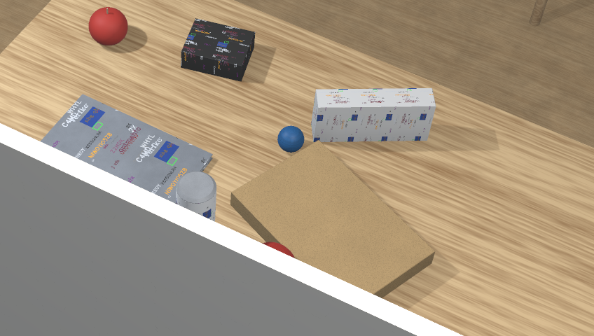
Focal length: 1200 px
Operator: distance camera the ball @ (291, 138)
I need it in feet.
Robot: About 5.8 ft.
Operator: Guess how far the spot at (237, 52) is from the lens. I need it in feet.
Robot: About 6.1 ft.
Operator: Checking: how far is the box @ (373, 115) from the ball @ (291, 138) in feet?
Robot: About 0.4 ft.
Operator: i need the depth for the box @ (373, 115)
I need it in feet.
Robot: About 5.8 ft.
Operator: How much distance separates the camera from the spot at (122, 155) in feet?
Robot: About 5.7 ft.
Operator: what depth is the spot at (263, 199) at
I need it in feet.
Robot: About 5.6 ft.
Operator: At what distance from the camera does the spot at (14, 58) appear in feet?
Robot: About 6.1 ft.
